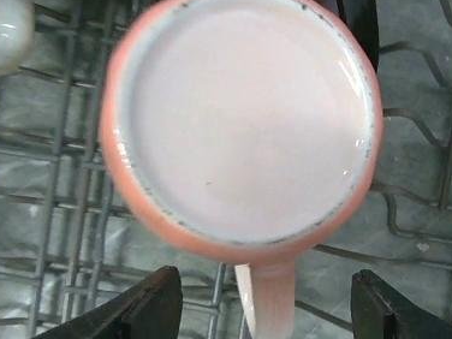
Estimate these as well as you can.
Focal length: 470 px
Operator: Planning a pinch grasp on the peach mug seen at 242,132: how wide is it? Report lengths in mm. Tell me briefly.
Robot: Side to side, the width of the peach mug seen at 242,132 is about 78 mm.
